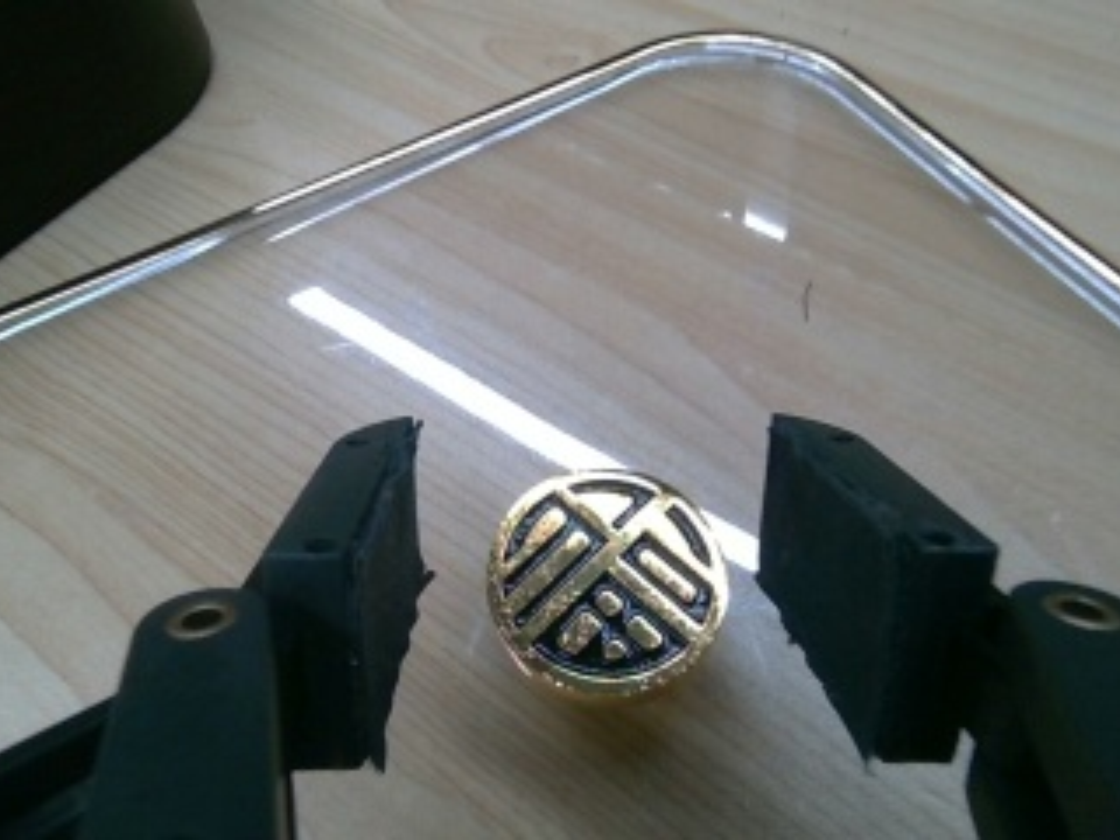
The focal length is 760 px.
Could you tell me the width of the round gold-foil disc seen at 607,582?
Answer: 3.2 centimetres
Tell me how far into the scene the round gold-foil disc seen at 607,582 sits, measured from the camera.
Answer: 10.3 centimetres
